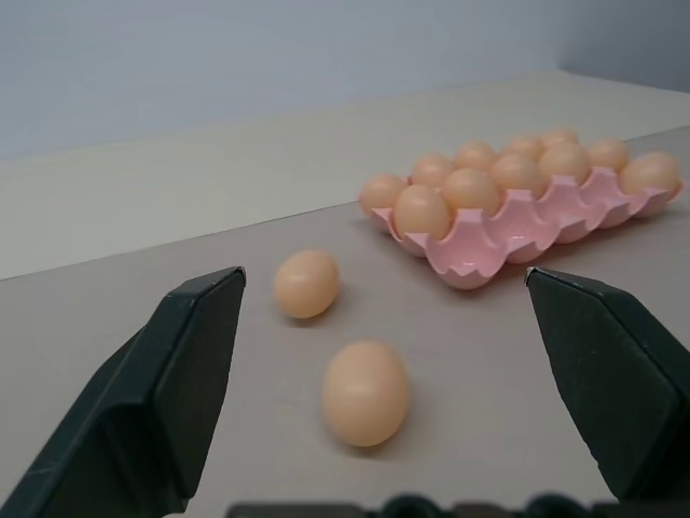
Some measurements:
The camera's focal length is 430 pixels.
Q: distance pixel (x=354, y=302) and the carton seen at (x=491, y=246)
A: roughly 9.8 cm
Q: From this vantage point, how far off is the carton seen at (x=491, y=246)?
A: roughly 28.0 cm
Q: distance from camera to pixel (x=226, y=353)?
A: roughly 8.9 cm
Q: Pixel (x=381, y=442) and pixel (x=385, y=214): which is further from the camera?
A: pixel (x=385, y=214)
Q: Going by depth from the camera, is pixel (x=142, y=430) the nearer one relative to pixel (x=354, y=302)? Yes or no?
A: yes
